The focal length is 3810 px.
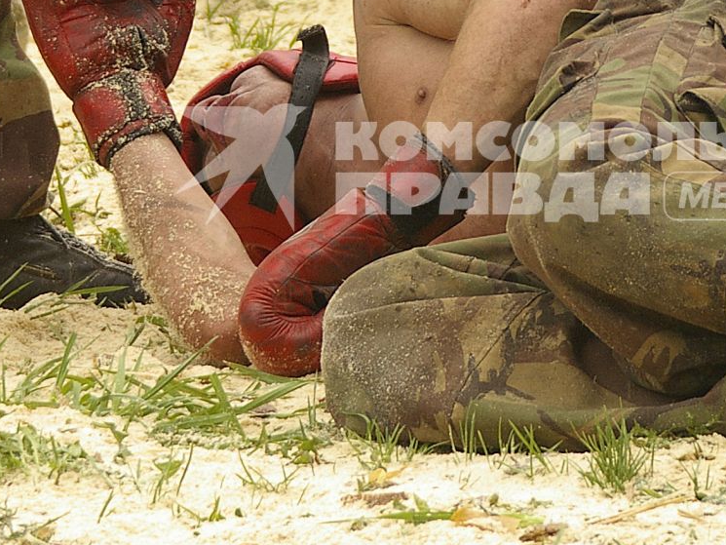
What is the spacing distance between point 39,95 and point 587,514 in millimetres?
2207

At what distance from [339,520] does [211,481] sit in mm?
332

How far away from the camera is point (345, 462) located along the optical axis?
4298 mm

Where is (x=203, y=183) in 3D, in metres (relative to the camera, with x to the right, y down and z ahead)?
(-0.23, -0.13, 5.59)

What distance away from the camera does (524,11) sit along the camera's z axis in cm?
485

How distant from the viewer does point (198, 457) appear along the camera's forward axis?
169 inches

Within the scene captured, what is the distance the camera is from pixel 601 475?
401cm

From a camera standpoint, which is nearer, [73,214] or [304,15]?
[73,214]

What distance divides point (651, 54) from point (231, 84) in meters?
1.43

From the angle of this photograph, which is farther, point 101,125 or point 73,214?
point 73,214

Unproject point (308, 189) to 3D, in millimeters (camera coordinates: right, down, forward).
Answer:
(-79, -120, 5508)

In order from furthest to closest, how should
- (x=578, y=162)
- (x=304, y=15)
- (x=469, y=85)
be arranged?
(x=304, y=15)
(x=469, y=85)
(x=578, y=162)

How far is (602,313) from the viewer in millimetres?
4163

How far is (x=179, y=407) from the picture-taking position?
4.61m

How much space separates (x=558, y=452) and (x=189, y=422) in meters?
0.47

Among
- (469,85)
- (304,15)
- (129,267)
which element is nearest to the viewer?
(469,85)

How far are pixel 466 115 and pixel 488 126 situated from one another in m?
0.03

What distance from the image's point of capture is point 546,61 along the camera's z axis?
4763 millimetres

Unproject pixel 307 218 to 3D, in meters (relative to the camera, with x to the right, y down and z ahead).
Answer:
(-0.08, -0.08, 5.56)

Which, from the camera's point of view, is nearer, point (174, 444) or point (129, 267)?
point (174, 444)

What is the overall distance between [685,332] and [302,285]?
2.94 feet

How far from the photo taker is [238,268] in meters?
5.24

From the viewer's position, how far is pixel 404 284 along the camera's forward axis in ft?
15.0
